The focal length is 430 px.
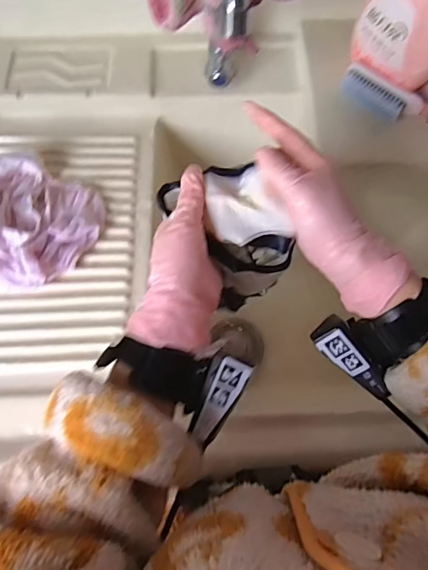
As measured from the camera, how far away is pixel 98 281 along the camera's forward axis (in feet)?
1.626

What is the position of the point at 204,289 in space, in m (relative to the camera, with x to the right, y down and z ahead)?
(-0.008, 0.002, 0.336)

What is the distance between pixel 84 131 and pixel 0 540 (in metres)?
0.455

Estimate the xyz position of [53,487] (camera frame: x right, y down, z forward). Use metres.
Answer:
(-0.099, 0.123, 0.274)

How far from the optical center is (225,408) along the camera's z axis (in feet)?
1.071

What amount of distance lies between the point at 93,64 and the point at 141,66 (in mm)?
64

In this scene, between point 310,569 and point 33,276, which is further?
point 33,276

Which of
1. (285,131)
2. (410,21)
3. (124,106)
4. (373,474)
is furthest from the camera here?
(124,106)

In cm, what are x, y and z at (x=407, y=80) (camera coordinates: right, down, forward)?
(22.7, -24.2, 49.1)

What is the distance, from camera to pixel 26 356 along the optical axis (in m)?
0.467

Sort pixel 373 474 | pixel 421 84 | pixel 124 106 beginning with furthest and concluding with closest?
pixel 124 106 > pixel 421 84 > pixel 373 474

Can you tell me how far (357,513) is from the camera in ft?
0.828

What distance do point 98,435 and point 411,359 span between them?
0.216 metres

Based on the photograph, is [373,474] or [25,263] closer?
[373,474]

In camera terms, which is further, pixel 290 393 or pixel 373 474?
pixel 290 393

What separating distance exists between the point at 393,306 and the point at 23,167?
428 mm

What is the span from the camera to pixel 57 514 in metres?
0.275

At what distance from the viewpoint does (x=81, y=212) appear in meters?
0.493

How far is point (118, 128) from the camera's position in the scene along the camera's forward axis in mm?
560

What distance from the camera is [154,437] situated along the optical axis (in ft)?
0.929

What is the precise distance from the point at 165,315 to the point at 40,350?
223 millimetres

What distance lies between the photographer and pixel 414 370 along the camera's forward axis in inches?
12.07

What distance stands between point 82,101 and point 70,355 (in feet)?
1.060
